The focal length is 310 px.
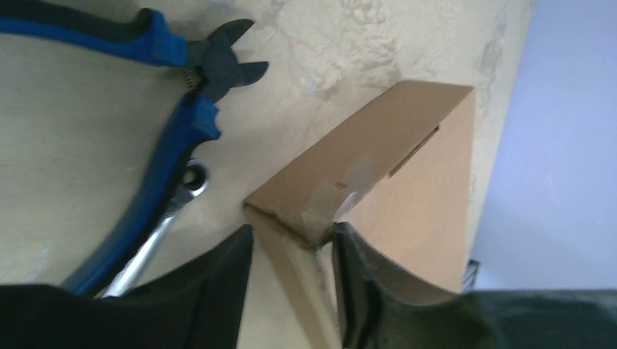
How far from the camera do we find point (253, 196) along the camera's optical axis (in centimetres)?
18.6

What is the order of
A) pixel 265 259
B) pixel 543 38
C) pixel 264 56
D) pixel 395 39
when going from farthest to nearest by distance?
pixel 543 38 > pixel 395 39 > pixel 265 259 > pixel 264 56

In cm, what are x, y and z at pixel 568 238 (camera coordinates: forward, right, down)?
(55.4, 45.8, 10.9)

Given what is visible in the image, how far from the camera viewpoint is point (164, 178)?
13.3 cm

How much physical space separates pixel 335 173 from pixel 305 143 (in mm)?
38

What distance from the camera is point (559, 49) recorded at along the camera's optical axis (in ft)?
1.697

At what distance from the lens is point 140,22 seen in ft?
0.363

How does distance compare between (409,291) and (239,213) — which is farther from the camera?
(239,213)

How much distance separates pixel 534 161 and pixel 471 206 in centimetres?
15.7

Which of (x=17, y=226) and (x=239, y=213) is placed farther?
(x=239, y=213)

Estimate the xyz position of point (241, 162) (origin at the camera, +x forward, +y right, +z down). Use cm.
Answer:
(17.9, -4.1, -0.8)

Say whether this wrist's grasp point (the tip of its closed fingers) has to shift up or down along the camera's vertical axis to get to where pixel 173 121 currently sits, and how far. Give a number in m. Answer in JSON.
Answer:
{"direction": "up", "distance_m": 0.048}

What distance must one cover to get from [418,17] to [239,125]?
0.197m

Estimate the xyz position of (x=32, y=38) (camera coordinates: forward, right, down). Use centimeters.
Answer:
(10.5, -9.5, -4.7)

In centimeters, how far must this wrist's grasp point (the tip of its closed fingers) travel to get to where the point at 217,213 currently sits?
5.4

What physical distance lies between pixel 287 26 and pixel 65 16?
10.7 centimetres

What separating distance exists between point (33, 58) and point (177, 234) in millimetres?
93

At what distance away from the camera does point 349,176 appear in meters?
0.179

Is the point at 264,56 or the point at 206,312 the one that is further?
the point at 264,56

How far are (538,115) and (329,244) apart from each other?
0.580m

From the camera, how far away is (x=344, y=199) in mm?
163

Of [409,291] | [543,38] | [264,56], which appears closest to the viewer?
[409,291]

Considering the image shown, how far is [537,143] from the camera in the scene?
559 mm

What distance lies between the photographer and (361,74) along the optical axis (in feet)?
0.766

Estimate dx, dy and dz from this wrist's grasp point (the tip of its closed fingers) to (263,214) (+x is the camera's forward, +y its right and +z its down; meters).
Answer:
(0.027, -0.020, -0.004)

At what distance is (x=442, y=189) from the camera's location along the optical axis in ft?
0.777

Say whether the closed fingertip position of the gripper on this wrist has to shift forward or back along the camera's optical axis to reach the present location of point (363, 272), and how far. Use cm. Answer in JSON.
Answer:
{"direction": "back", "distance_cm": 5.8}
